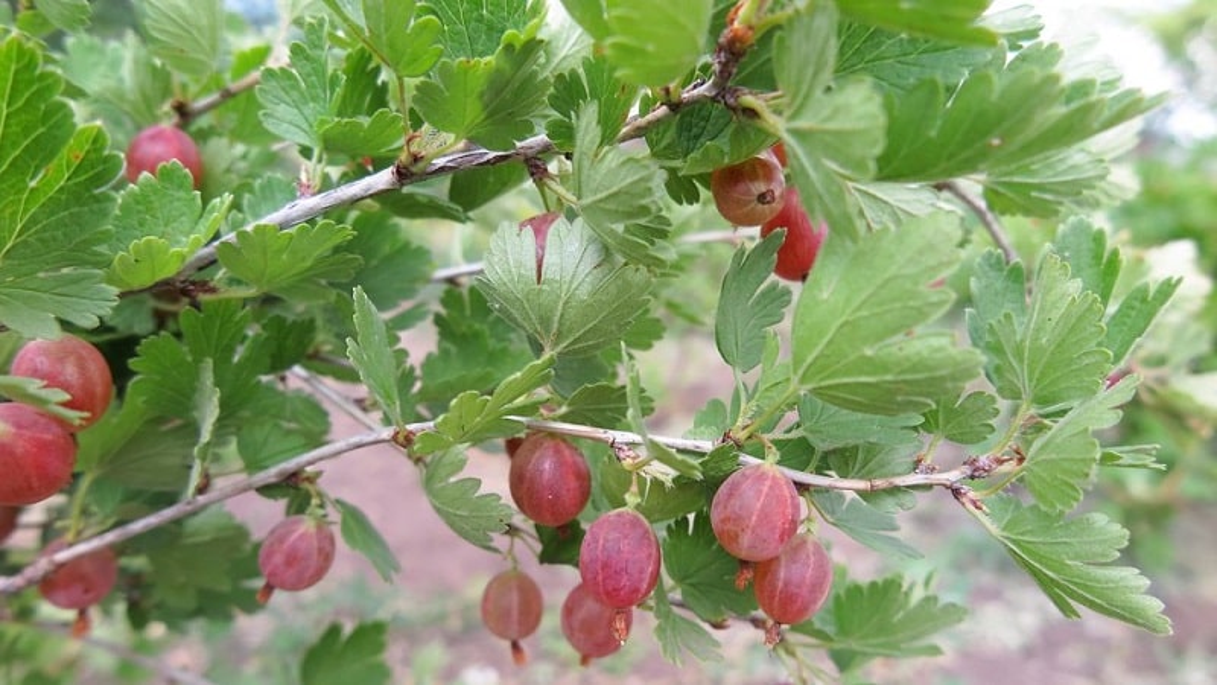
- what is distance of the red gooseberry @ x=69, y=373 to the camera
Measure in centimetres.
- roughly 22.1 centimetres
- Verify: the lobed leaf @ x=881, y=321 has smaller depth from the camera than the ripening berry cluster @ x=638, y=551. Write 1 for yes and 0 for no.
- 1
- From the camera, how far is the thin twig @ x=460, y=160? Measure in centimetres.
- roughly 22.2 centimetres
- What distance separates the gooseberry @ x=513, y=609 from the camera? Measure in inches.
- roughly 10.8 inches
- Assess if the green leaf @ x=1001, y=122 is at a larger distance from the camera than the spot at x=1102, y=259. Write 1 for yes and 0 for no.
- 0
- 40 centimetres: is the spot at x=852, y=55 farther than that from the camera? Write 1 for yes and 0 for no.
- 0
